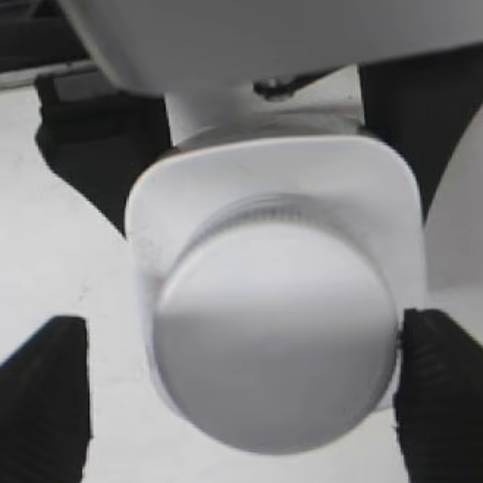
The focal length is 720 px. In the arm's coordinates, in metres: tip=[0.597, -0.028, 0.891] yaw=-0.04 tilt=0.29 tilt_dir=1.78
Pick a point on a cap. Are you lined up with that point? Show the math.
Cap: pixel (273, 348)
Spot straight below the gripper: (246, 368)
Gap right in the image ≈ 0.005 m
Gap up in the image ≈ 0.008 m
Image right, in the arm's axes = (cos(yaw), sin(yaw)) = (cos(-0.04), sin(-0.04)) = (0.999, -0.040)
Image up, in the arm's axes = (-sin(yaw), cos(yaw)) = (0.040, 0.999)
Move = gap right × image right + gap up × image up = 0.005 × (0.999, -0.040) + 0.008 × (0.040, 0.999) = (0.005, 0.008) m
Target = tip + move = (0.597, -0.028) + (0.005, 0.008) = (0.602, -0.020) m
Distance to move = √(0.005² + 0.008²) = 0.009 m
Lined up (within 0.02 m)? 0.009 < 0.02, so yes
